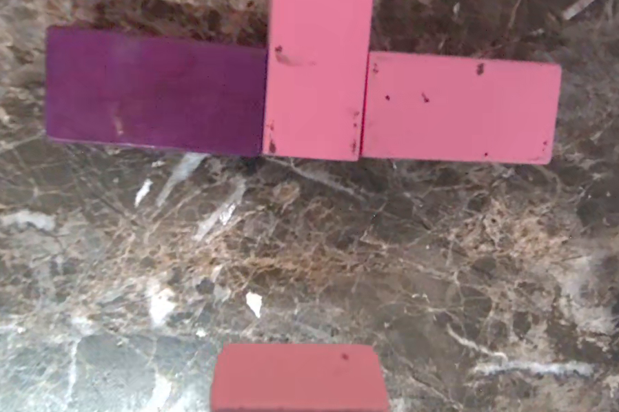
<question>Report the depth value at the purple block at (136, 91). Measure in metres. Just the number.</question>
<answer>0.129</answer>
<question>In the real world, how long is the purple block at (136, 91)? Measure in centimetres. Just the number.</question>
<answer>5.9</answer>
